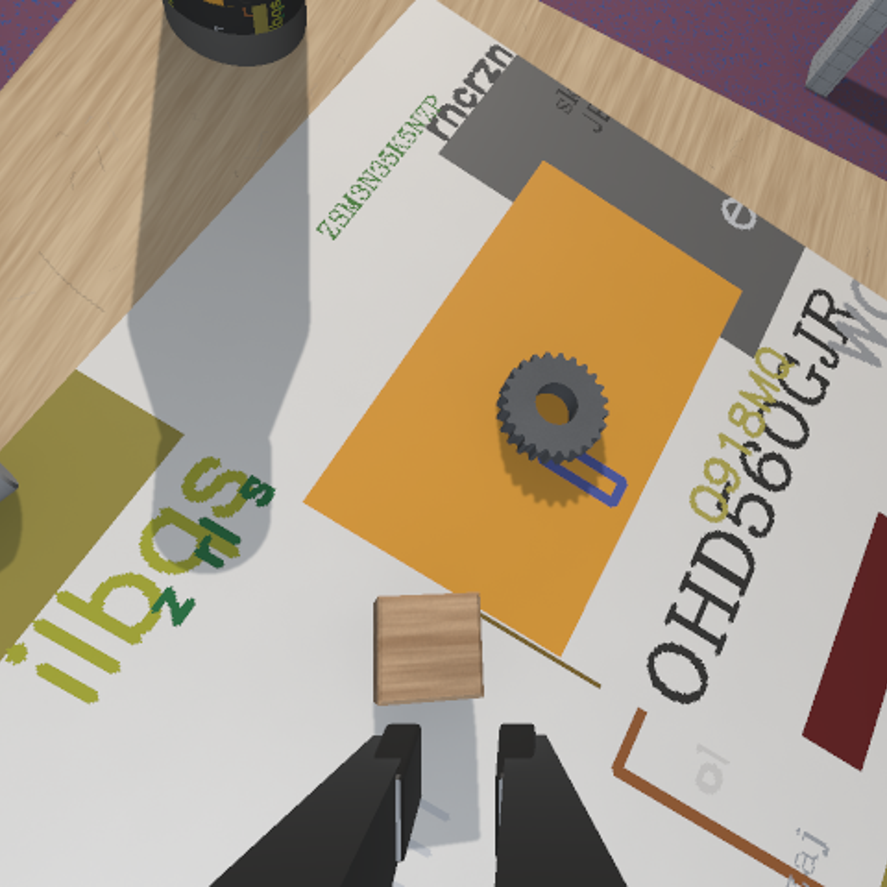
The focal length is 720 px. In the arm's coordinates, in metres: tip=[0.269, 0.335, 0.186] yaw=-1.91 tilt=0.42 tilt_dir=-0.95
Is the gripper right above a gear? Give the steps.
Gear: pixel (570, 392)
Spot straight below the gripper: (397, 712)
Error right in the picture ≈ 0.054 m
Error up in the picture ≈ 0.106 m
Picture right, in the arm's axes = (cos(yaw), sin(yaw)) = (cos(-1.91), sin(-1.91)) = (-0.333, -0.943)
Picture up, in the arm's axes = (-sin(yaw), cos(yaw)) = (0.943, -0.333)
Move = error right × picture right + error up × picture up = 0.054 × (-0.333, -0.943) + 0.106 × (0.943, -0.333) = (0.082, -0.086) m
Target = tip + move = (0.269, 0.335) + (0.082, -0.086) = (0.351, 0.249) m
Length of the move = √(0.082² + (-0.086)²) = 0.119 m
Lined up (within 0.02 m)? 0.119 ≥ 0.02, so no
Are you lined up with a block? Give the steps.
Block: pixel (427, 649)
Spot straight below the gripper: (397, 712)
Error right in the picture ≈ 0.004 m
Error up in the picture ≈ 0.017 m
Picture right, in the arm's axes = (cos(yaw), sin(yaw)) = (cos(-1.91), sin(-1.91)) = (-0.333, -0.943)
Picture up, in the arm's axes = (-sin(yaw), cos(yaw)) = (0.943, -0.333)
Move = error right × picture right + error up × picture up = 0.004 × (-0.333, -0.943) + 0.017 × (0.943, -0.333) = (0.015, -0.009) m
Target = tip + move = (0.269, 0.335) + (0.015, -0.009) = (0.284, 0.326) m
Length of the move = √(0.015² + (-0.009)²) = 0.017 m
Lined up (within 0.02 m)? 0.017 < 0.02, so yes
